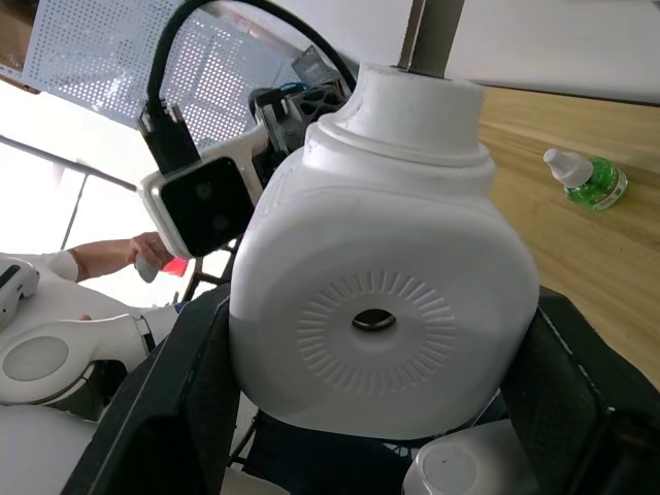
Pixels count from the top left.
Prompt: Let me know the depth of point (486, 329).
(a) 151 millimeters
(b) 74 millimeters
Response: b

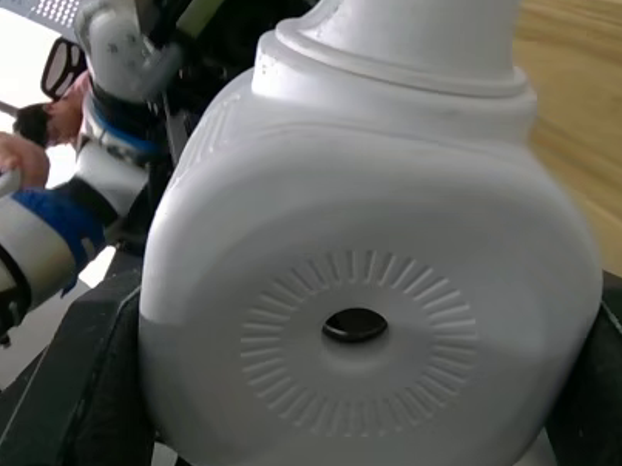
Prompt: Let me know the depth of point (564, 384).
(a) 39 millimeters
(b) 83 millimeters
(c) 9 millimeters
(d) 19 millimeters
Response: b

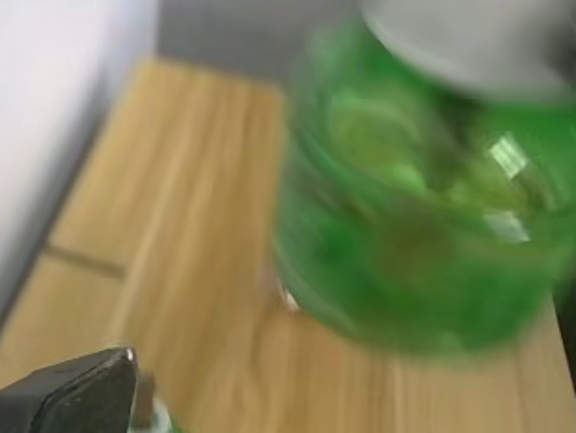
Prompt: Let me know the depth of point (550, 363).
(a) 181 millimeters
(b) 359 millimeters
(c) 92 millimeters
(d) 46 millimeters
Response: b

